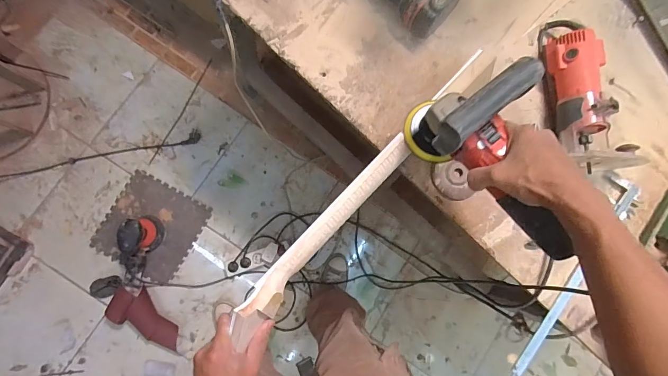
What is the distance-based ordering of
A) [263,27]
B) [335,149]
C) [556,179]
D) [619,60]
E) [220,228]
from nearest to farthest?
[556,179]
[263,27]
[619,60]
[335,149]
[220,228]

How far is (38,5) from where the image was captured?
120.8 cm

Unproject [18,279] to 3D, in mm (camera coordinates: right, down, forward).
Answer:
(-1046, 302, 1166)

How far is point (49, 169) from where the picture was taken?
120.2cm

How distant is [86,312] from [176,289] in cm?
28.4

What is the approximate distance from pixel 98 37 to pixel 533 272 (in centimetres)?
149.9

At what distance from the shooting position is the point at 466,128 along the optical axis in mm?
359

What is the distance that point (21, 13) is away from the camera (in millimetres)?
1212

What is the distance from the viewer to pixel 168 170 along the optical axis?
1.239 meters

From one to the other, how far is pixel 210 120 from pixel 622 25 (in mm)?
1160

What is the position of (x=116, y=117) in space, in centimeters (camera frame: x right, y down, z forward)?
(-76.6, -24.7, 123.8)

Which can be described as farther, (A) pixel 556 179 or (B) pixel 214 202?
(B) pixel 214 202

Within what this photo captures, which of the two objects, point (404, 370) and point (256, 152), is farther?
point (256, 152)

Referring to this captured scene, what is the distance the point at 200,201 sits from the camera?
1241mm

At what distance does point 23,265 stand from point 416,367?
1.379 m

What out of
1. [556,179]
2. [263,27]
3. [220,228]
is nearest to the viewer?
[556,179]

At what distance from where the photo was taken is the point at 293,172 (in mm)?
1282

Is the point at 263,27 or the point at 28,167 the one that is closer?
the point at 263,27

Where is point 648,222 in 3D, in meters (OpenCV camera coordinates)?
(0.555, 0.061, 0.622)

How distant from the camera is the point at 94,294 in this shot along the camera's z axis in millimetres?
1163

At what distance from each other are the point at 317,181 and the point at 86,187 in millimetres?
793

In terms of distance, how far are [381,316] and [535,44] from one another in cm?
97.0

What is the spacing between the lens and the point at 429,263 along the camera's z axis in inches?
50.23
